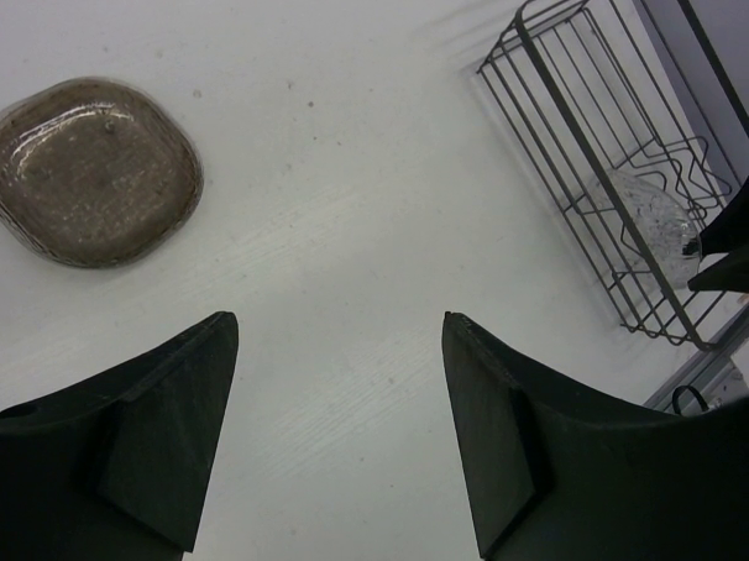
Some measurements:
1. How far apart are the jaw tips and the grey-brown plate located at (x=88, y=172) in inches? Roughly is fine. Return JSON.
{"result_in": 13}
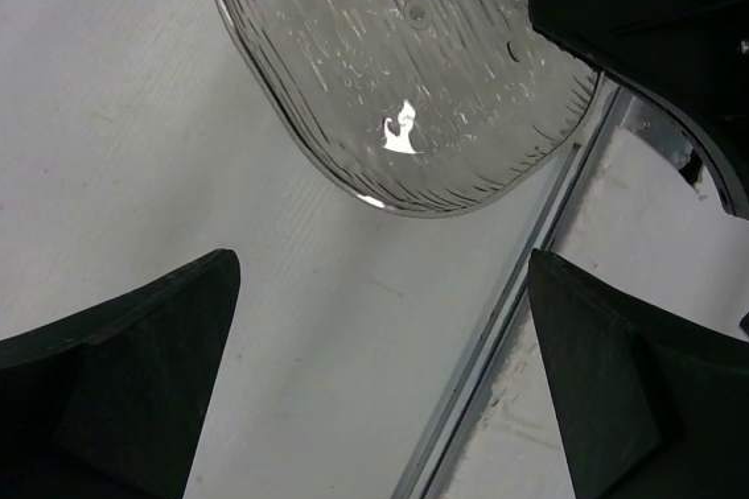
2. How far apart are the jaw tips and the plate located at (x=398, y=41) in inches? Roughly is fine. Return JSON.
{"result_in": 3}
